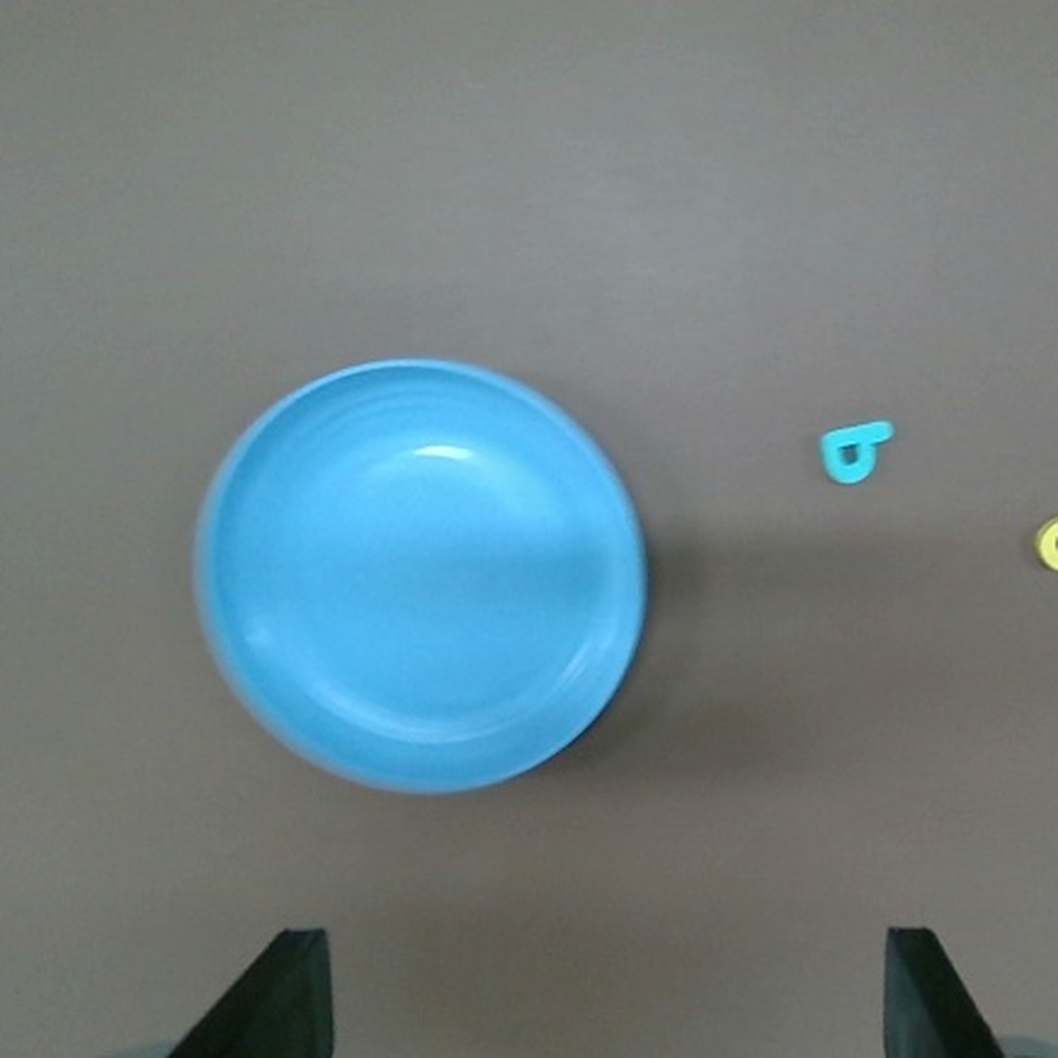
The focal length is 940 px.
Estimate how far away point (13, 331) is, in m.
0.416
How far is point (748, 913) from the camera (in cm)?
49.0
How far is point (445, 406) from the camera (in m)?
0.417
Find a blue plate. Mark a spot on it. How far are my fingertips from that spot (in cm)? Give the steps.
Where the fingertips would meet: pixel (610, 948), depth ≈ 16.4 cm
Blue plate: pixel (423, 564), depth ≈ 43.7 cm
Forward = object depth - fingertip depth = 43.7 - 16.4 = 27.3 cm
Right of the fingertips ≈ -10.4 cm
Down from the fingertips ≈ -7.6 cm
Straight-line distance = √(forward² + right² + down²) = √(27.3² + (-10.4)² + (-7.6)²) = 30.2 cm
